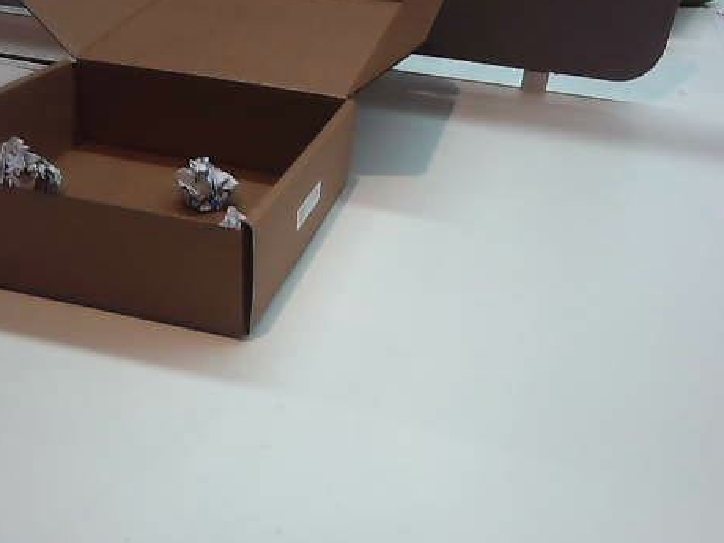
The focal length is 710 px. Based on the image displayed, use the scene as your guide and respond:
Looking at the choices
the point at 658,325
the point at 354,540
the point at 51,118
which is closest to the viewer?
the point at 354,540

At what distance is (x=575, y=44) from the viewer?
65.7 cm

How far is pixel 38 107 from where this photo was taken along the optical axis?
0.466 metres

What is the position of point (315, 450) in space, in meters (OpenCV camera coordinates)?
(-0.019, 0.072, 0.285)

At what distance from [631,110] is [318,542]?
540 mm

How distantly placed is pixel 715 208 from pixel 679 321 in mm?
157

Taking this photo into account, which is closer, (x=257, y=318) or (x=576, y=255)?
(x=257, y=318)

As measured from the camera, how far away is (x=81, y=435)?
282mm

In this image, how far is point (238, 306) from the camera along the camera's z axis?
0.331m

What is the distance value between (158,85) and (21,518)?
1.060 ft

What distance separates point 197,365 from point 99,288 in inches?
2.62

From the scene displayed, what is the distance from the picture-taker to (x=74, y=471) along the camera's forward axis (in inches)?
10.46

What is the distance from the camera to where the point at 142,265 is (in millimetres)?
330

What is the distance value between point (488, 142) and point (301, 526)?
39.4 centimetres

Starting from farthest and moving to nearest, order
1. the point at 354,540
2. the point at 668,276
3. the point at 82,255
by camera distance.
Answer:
the point at 668,276
the point at 82,255
the point at 354,540

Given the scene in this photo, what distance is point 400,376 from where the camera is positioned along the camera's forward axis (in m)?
0.329

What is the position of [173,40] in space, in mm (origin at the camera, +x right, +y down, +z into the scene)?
(-137, -168, 525)

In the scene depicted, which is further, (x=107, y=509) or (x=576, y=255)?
(x=576, y=255)

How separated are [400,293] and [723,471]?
17.0 centimetres

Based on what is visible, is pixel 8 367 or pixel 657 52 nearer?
pixel 8 367

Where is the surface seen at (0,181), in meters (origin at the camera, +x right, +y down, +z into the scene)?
(-0.217, -0.054, 0.427)

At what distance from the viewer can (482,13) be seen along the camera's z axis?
661mm

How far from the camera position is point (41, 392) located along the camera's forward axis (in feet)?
0.983
